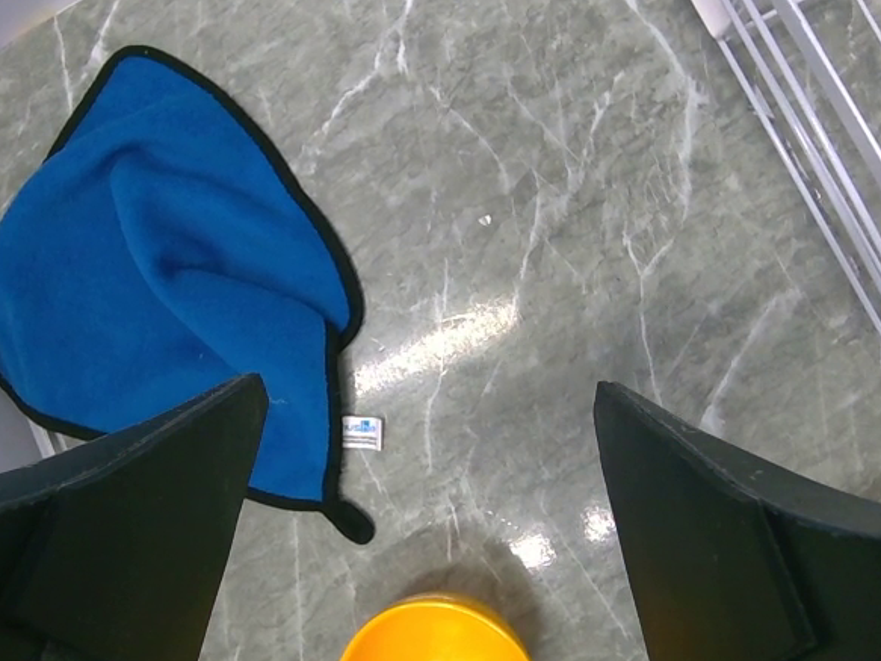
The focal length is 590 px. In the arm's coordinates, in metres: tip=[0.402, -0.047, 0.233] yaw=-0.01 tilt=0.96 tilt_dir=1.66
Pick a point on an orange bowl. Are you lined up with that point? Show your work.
Orange bowl: at (431, 636)
Spot straight below the gripper: (492, 377)
Offset right in the image ~ -0.033 m
Offset up in the image ~ -0.150 m
Image right, in the arm's axes = (cos(yaw), sin(yaw)) = (cos(-0.01), sin(-0.01)) = (1.000, -0.010)
Image up, in the arm's axes = (-sin(yaw), cos(yaw)) = (0.010, 1.000)
Move = offset right * image right + offset up * image up = -0.033 * (1.000, -0.010) + (-0.150) * (0.010, 1.000) = (-0.035, -0.150) m
Target = tip + move = (0.402, -0.047) + (-0.035, -0.150) = (0.367, -0.197) m
Length of the move = sqrt((-0.035)**2 + (-0.150)**2) = 0.154 m
Lined up (within 0.02 m)? 0.154 >= 0.02, so no
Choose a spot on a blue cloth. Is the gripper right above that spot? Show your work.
Blue cloth: at (166, 265)
Spot straight below the gripper: (492, 377)
Offset right in the image ~ -0.191 m
Offset up in the image ~ 0.065 m
Image right, in the arm's axes = (cos(yaw), sin(yaw)) = (cos(-0.01), sin(-0.01)) = (1.000, -0.010)
Image up, in the arm's axes = (-sin(yaw), cos(yaw)) = (0.010, 1.000)
Move = offset right * image right + offset up * image up = -0.191 * (1.000, -0.010) + 0.065 * (0.010, 1.000) = (-0.190, 0.067) m
Target = tip + move = (0.402, -0.047) + (-0.190, 0.067) = (0.212, 0.020) m
Length of the move = sqrt((-0.190)**2 + 0.067**2) = 0.201 m
Lined up (within 0.02 m)? 0.201 >= 0.02, so no
